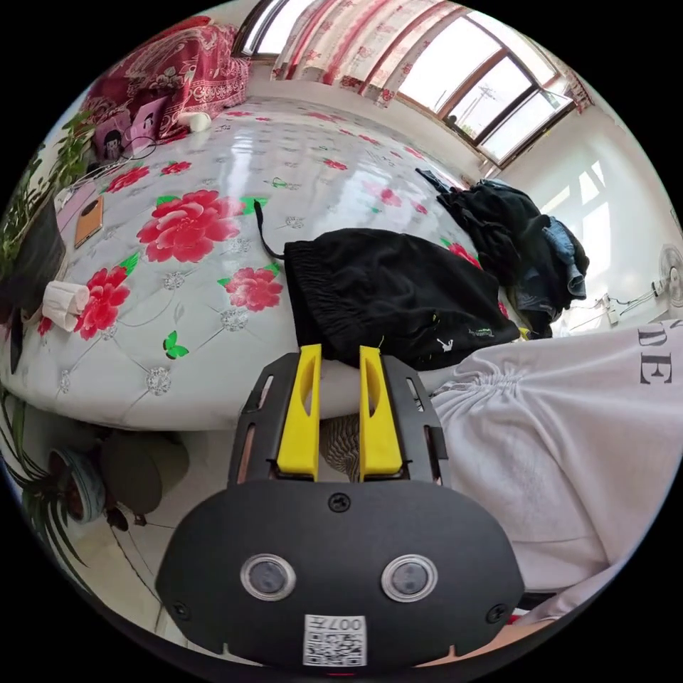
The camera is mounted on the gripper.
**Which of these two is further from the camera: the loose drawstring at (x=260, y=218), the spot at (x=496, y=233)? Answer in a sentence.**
That's the spot at (x=496, y=233).

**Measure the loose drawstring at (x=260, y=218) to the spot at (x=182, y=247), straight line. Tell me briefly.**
Best guess: 18.7 centimetres.

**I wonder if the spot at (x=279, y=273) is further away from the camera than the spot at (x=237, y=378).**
yes

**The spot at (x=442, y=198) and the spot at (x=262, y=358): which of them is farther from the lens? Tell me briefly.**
Farther: the spot at (x=442, y=198)

